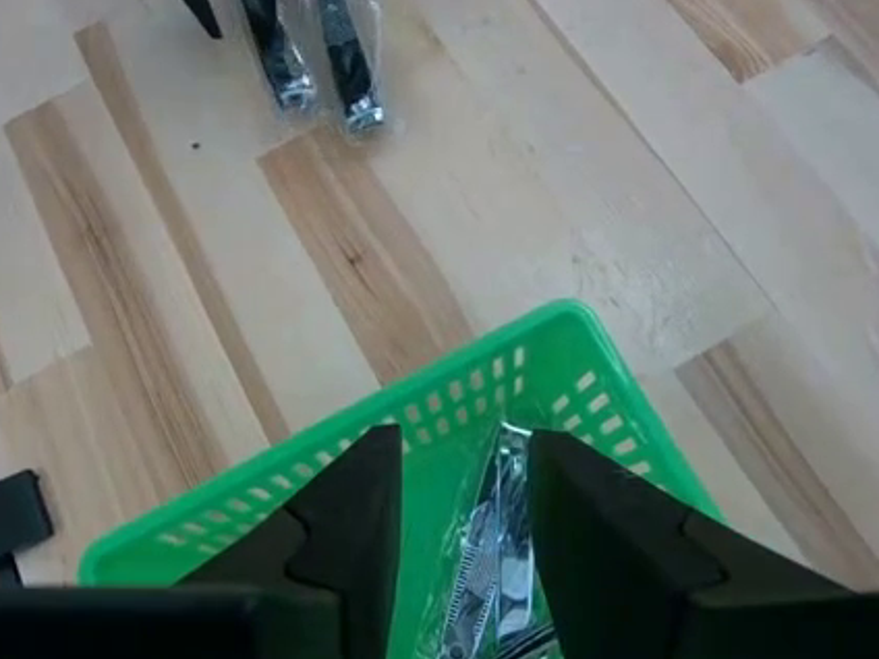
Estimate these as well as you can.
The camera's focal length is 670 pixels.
end effector lateral offset to the green tray @ [540, 376]: right 32 mm
end effector to the green tray @ [540, 376] axial: 96 mm
